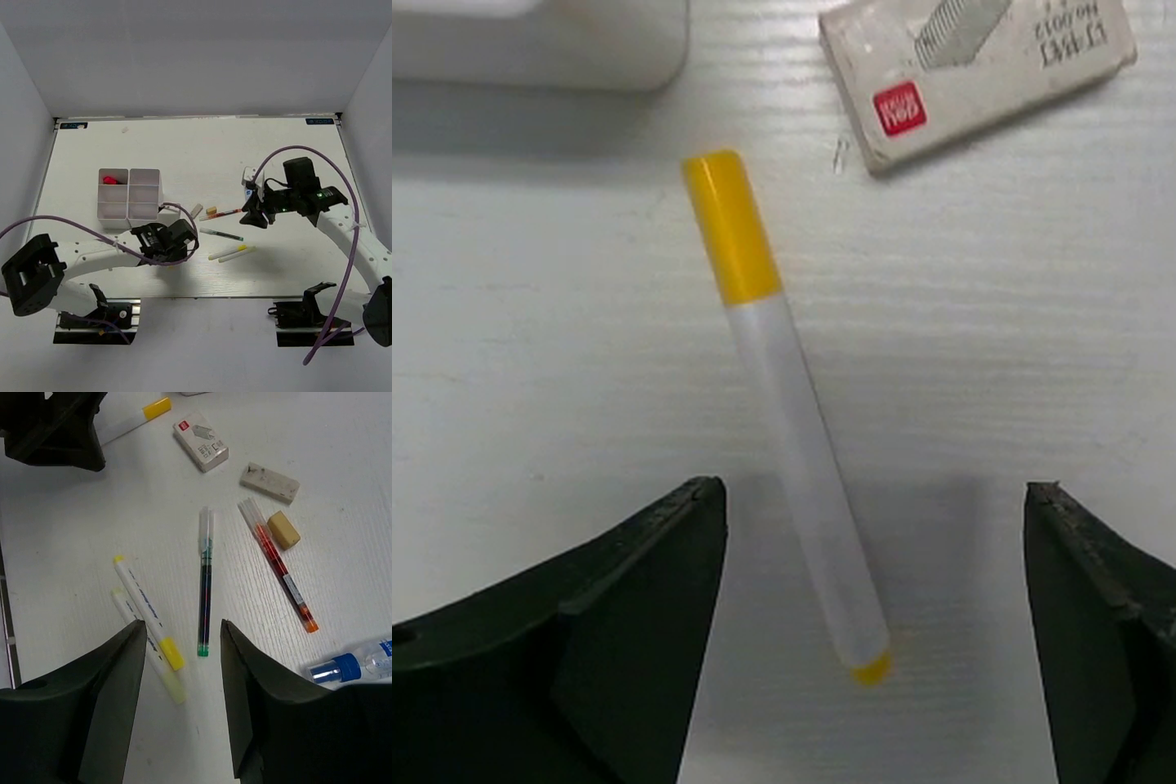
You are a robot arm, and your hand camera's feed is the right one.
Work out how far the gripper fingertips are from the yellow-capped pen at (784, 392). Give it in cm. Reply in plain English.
Distance is 3.8 centimetres.

